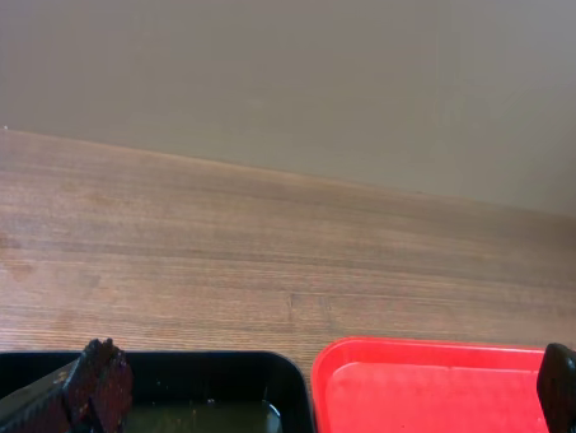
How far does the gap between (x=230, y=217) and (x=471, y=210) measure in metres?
0.396

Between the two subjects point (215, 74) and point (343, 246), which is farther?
point (215, 74)

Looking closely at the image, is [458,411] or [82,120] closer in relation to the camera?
[458,411]

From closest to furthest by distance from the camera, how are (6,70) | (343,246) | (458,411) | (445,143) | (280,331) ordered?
(458,411) → (280,331) → (343,246) → (6,70) → (445,143)

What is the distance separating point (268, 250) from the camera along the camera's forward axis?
17.39 inches

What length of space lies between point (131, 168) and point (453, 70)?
455mm

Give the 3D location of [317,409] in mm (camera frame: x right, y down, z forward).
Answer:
(20, 128, 271)

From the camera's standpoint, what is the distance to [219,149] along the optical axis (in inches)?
23.80

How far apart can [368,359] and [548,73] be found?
0.529 meters

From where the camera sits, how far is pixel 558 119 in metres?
0.617

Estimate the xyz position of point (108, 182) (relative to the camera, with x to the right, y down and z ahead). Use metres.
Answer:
(-0.204, -0.039, 0.499)

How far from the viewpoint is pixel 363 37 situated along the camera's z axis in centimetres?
54.0

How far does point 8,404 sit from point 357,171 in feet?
1.957

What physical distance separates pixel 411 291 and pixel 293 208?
0.608ft

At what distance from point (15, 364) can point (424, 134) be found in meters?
0.558

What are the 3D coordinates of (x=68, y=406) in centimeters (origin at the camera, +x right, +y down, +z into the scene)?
(-4.0, 3.5, 7.9)

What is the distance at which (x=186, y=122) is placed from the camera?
582 millimetres

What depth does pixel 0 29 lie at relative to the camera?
0.513m

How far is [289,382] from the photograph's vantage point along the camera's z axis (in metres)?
0.263

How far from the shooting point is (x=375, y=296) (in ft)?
1.334

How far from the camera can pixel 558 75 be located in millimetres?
581

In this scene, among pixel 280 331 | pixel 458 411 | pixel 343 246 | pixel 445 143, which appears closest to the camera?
pixel 458 411
